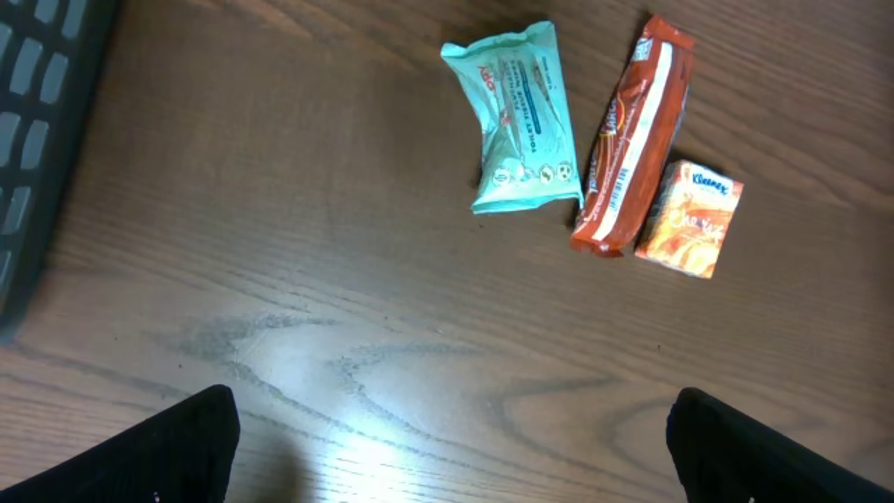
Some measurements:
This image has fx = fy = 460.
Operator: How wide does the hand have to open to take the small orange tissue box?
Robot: 5.6 cm
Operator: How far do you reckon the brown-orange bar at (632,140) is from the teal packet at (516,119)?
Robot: 8.7 cm
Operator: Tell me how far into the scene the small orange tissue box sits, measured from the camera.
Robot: 32.0 cm
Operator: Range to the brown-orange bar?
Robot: 31.1 cm
